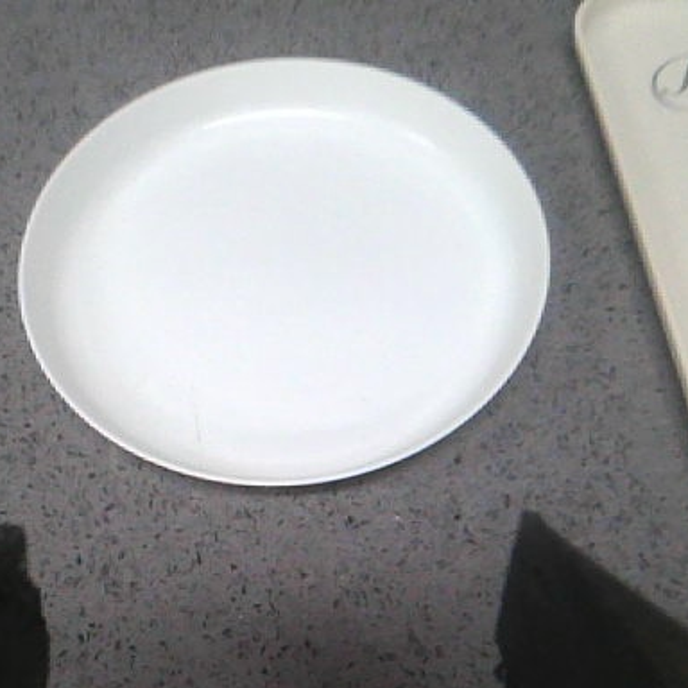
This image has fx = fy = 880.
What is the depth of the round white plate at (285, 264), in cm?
30.4
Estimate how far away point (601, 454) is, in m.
0.282
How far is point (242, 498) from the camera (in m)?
0.285
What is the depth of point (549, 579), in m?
0.102
